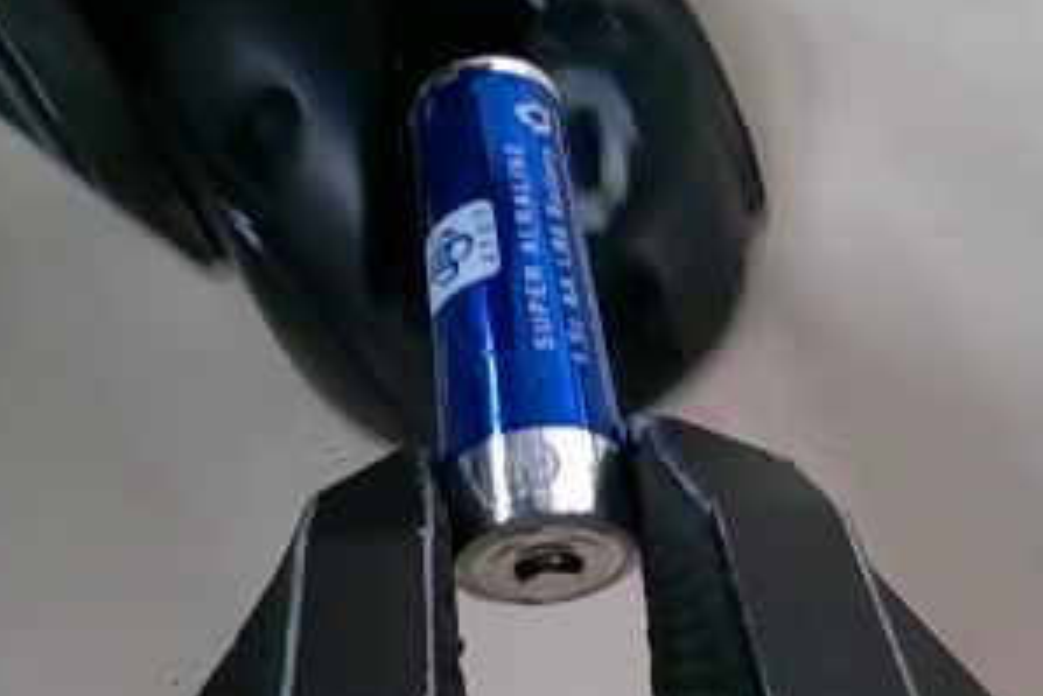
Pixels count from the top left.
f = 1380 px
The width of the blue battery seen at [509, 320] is 1.3 centimeters.
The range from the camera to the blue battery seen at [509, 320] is 10.8 centimeters.
